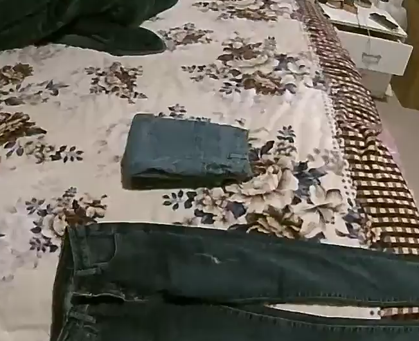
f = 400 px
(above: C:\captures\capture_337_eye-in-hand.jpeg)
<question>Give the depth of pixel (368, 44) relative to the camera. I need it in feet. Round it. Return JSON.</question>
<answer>{"value_ft": 7}</answer>
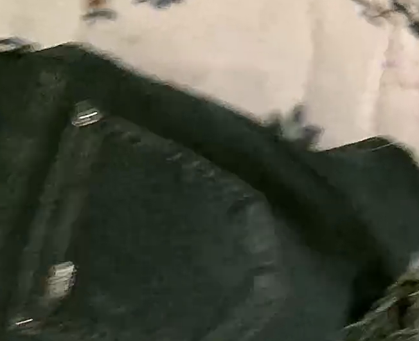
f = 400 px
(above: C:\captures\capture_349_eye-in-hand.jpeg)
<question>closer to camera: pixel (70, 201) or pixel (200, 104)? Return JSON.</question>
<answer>{"value": "pixel (70, 201)"}</answer>
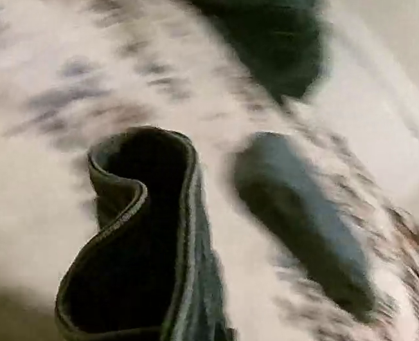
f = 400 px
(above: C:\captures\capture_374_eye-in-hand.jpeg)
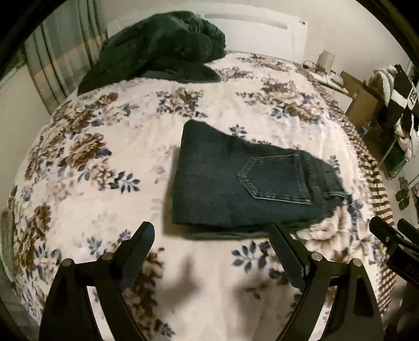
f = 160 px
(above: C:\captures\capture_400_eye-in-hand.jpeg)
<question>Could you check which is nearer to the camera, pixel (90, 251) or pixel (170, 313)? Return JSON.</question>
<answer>{"value": "pixel (170, 313)"}</answer>
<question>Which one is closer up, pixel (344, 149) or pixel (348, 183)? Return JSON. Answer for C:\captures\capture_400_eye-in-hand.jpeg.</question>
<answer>{"value": "pixel (348, 183)"}</answer>
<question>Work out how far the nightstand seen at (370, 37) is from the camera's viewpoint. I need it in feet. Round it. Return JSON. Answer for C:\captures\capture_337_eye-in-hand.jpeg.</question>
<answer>{"value_ft": 7}</answer>
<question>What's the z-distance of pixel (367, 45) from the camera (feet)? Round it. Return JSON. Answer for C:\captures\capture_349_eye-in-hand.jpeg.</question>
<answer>{"value_ft": 1}</answer>
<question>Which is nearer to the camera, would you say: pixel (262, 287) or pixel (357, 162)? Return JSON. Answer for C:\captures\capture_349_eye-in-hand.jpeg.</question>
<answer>{"value": "pixel (262, 287)"}</answer>
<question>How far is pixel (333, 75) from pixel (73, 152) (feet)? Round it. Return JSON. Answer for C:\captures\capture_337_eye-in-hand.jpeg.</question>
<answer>{"value_ft": 3}</answer>
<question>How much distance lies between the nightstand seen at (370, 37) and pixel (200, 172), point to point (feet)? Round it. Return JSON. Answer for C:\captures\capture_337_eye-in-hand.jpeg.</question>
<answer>{"value_ft": 5}</answer>
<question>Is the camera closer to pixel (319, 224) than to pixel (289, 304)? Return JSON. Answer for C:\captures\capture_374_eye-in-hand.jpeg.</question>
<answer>{"value": false}</answer>
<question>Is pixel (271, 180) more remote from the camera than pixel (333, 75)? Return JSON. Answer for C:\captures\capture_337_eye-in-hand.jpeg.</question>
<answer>{"value": false}</answer>
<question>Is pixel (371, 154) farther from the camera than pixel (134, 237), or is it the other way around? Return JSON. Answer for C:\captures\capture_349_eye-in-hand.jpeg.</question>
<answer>{"value": "pixel (371, 154)"}</answer>
